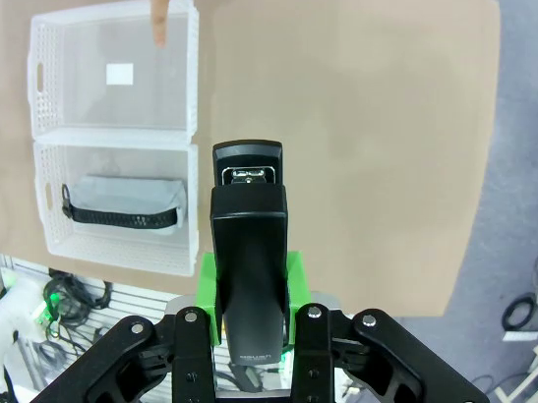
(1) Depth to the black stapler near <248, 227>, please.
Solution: Approx. 11 centimetres.
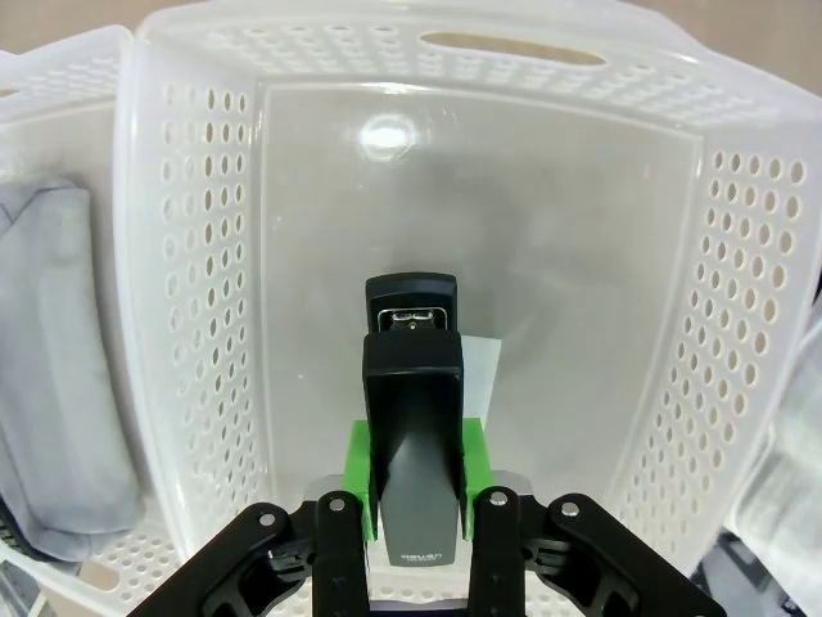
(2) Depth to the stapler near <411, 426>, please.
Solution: Approx. 12 centimetres.
